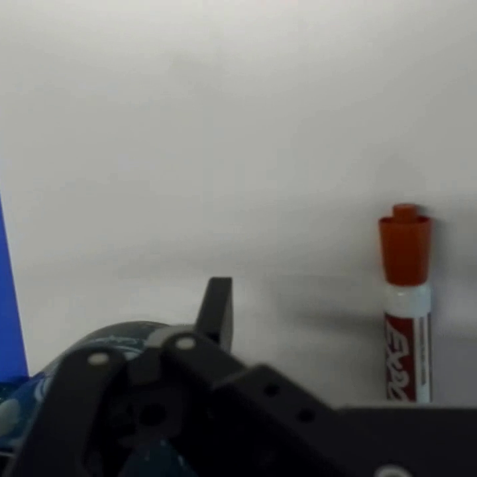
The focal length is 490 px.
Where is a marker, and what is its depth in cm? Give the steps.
Pixel: (407, 299)
Opposite edges: (383, 303), (431, 303)
Apparent size = 431 - 383 = 48 px
Actual size ~ 1.8 cm
Depth = focal length * actual size / apparent size = 490 * 1.8 / 48 = 18.4 cm
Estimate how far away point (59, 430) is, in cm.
8.6
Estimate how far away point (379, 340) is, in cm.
19.9
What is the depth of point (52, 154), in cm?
20.0
